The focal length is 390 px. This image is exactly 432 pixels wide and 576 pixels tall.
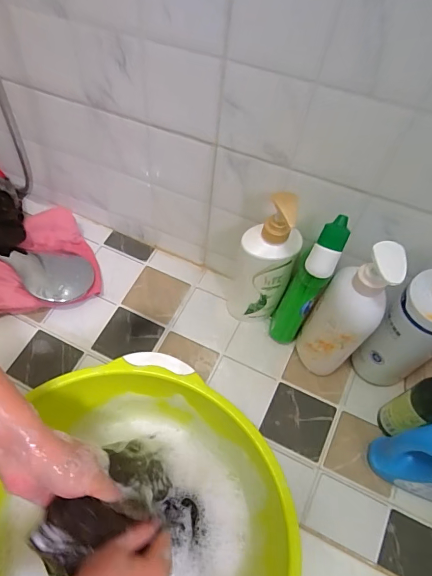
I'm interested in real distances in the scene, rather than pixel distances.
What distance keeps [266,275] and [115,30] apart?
344mm

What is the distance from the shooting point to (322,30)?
0.407 m

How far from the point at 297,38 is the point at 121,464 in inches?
17.33

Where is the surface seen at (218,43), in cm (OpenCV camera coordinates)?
(-0.2, -24.7, 44.6)

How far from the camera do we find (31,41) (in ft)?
1.819

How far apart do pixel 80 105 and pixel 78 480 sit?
1.718 ft

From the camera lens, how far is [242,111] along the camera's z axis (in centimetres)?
49.5

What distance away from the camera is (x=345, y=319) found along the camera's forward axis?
51.3 cm

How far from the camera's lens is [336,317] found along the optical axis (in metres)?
0.526

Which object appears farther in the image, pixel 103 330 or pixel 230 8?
pixel 103 330

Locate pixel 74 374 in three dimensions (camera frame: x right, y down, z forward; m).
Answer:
(-0.173, 0.107, 0.450)

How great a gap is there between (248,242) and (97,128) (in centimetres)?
29.0

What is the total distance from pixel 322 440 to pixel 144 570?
34.7 centimetres

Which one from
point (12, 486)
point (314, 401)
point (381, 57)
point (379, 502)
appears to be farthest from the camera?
point (314, 401)

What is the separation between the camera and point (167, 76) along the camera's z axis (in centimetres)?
49.8

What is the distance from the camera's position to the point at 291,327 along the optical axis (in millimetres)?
656

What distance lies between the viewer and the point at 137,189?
0.670m

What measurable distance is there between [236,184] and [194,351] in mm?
268

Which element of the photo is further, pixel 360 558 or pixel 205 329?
pixel 205 329

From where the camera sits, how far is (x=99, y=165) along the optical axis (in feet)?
2.181

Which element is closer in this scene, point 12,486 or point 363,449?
point 12,486

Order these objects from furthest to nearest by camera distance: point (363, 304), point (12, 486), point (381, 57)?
1. point (363, 304)
2. point (381, 57)
3. point (12, 486)

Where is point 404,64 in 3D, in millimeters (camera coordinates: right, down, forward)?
(159, -190, 397)
